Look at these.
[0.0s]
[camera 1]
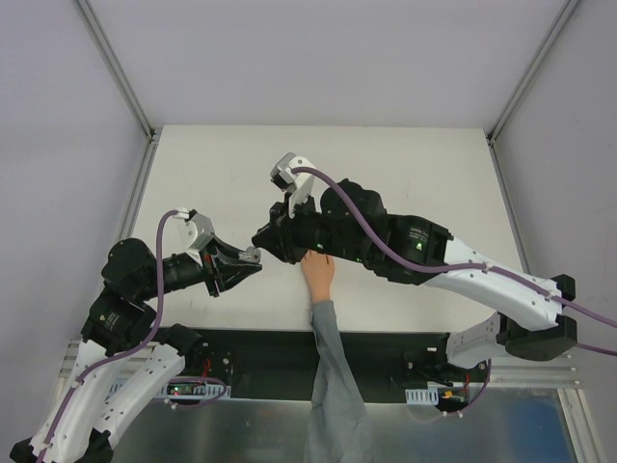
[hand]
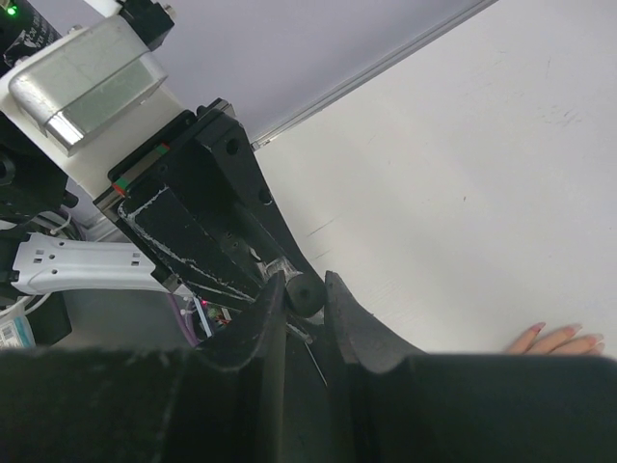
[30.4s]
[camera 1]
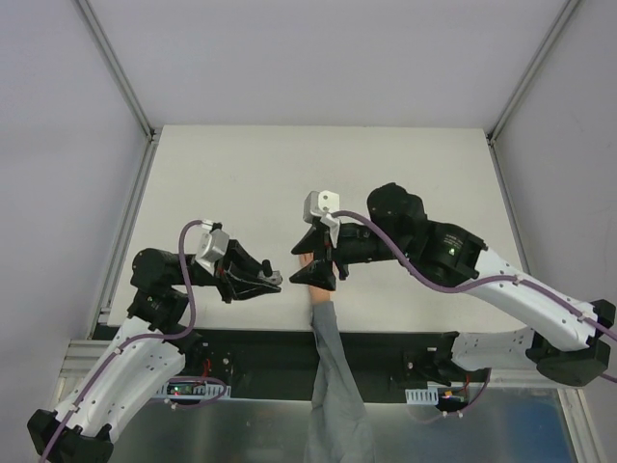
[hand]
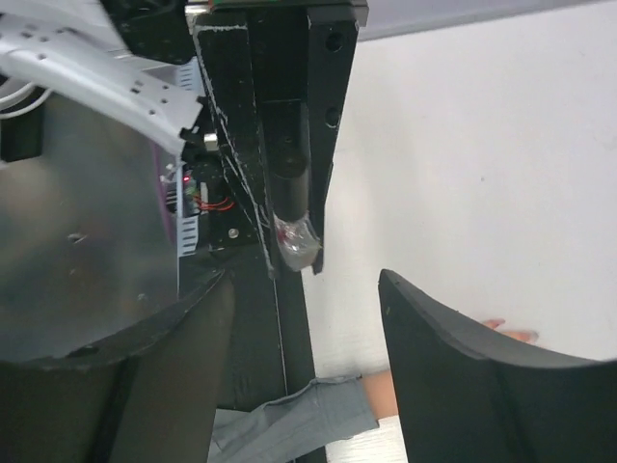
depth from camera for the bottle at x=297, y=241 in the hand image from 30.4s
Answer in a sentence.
The distance between the camera and the bottle at x=297, y=241 in the hand image from 30.4s comes out to 0.172 metres.
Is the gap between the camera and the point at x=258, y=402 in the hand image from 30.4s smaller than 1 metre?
Yes.
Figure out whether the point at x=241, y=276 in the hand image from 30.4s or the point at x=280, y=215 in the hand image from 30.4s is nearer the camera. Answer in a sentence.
Weighing the point at x=280, y=215 in the hand image from 30.4s against the point at x=241, y=276 in the hand image from 30.4s for camera distance, the nearer is the point at x=280, y=215 in the hand image from 30.4s.
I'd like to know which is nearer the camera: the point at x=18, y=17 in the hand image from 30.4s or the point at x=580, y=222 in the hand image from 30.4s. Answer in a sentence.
In the comparison between the point at x=18, y=17 in the hand image from 30.4s and the point at x=580, y=222 in the hand image from 30.4s, the closer to the camera is the point at x=18, y=17 in the hand image from 30.4s.
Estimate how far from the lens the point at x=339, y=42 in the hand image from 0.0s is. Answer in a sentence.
Looking through the camera, the point at x=339, y=42 in the hand image from 0.0s is about 0.663 metres away.
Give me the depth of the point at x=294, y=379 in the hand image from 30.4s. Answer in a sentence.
As far as I can tell, the point at x=294, y=379 in the hand image from 30.4s is 0.450 metres from the camera.
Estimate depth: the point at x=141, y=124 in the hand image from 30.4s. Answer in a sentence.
The range from the camera to the point at x=141, y=124 in the hand image from 30.4s is 0.409 metres.
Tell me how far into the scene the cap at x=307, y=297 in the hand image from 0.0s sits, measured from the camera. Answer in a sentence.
The distance between the camera and the cap at x=307, y=297 in the hand image from 0.0s comes out to 0.128 metres.
